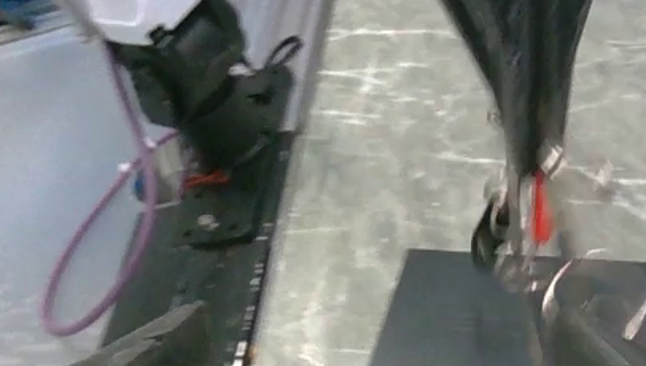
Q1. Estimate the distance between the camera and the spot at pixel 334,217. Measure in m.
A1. 0.52 m

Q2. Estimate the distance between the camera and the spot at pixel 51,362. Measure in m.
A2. 0.52 m

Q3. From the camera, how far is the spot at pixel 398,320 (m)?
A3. 0.40 m

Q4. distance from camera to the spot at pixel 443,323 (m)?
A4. 0.39 m

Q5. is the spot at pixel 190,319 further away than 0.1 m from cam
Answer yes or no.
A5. yes

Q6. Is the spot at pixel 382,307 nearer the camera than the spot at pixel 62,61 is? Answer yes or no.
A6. yes

